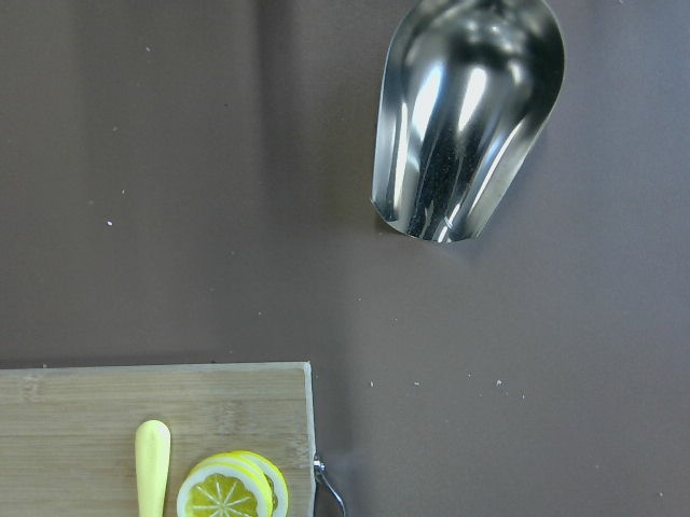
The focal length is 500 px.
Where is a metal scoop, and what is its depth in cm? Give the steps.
Location: (475, 67)
Edge pixels: (379, 108), (541, 127)
Apparent size = √((541 − 379)² + (127 − 108)²) = 163 px
Real size ≈ 9.1 cm
Distance from the camera = focal length × real size ÷ apparent size = 500 × 9.1 ÷ 163 = 27.9 cm
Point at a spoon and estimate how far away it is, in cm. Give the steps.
Location: (152, 441)
Edge pixels: (136, 468), (167, 468)
Apparent size = 167 − 136 = 31 px
Real size ≈ 2.0 cm
Distance from the camera = focal length × real size ÷ apparent size = 500 × 2.0 ÷ 31 = 32.3 cm
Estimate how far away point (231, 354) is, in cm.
33.5
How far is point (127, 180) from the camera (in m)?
0.337
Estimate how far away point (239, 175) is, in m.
0.330
